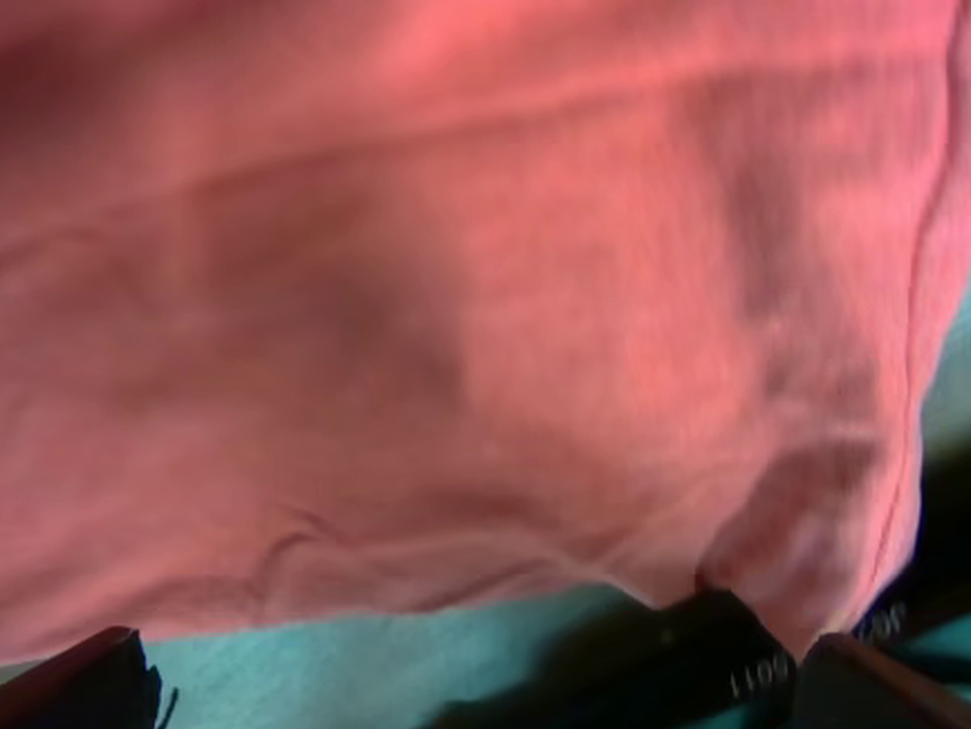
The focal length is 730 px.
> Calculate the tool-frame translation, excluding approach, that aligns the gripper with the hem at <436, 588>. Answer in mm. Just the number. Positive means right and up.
[-11, -58]
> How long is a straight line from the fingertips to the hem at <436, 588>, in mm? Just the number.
105
